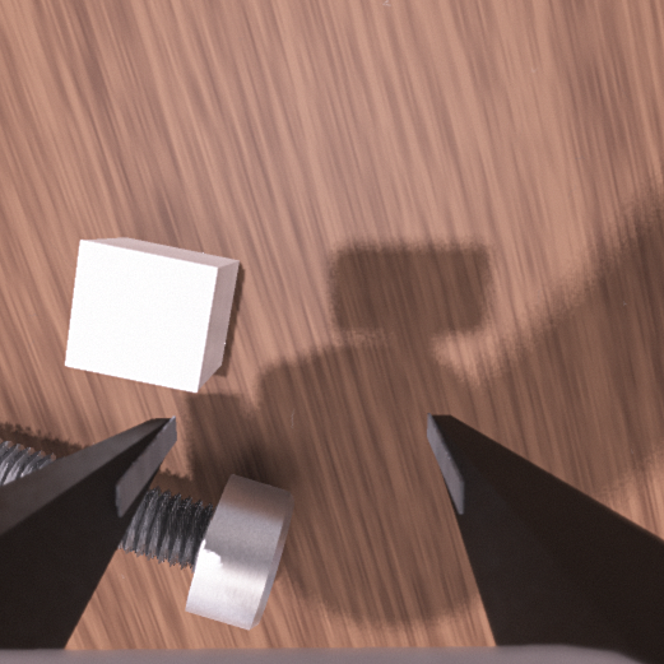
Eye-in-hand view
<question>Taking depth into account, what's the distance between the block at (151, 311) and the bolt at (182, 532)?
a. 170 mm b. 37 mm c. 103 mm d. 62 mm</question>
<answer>d. 62 mm</answer>
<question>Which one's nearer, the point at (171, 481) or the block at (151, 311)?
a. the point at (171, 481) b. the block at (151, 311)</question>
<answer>b. the block at (151, 311)</answer>
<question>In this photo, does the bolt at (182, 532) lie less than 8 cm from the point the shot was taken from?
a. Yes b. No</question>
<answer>b. No</answer>
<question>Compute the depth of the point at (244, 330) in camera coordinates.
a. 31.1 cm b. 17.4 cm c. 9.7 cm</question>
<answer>b. 17.4 cm</answer>
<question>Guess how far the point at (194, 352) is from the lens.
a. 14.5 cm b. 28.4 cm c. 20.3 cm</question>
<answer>a. 14.5 cm</answer>
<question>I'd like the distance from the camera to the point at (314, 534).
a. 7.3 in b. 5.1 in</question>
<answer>a. 7.3 in</answer>
